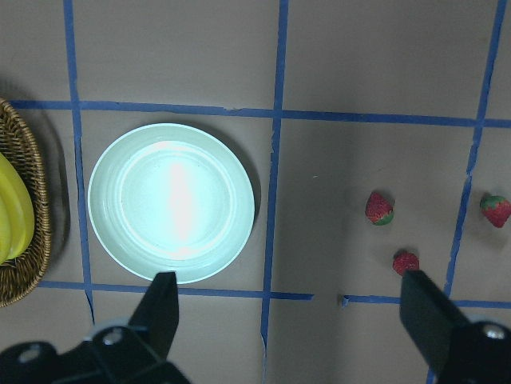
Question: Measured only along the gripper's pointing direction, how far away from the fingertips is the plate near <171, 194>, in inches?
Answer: 11.7in

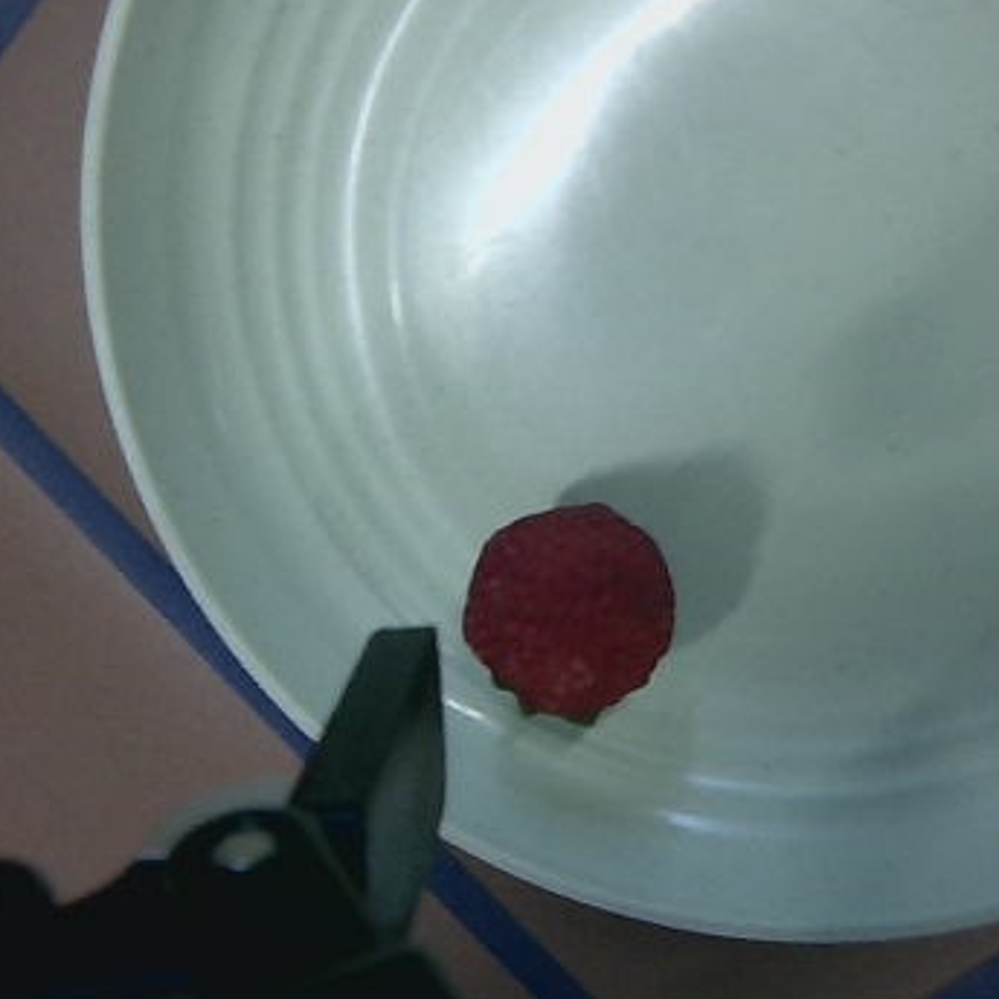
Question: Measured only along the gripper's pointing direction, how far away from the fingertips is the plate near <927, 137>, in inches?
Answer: 1.7in

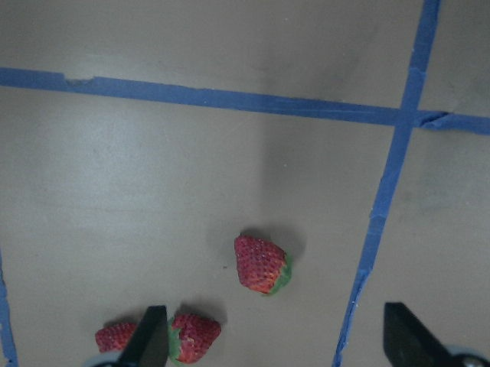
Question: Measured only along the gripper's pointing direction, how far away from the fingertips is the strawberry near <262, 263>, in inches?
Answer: 1.8in

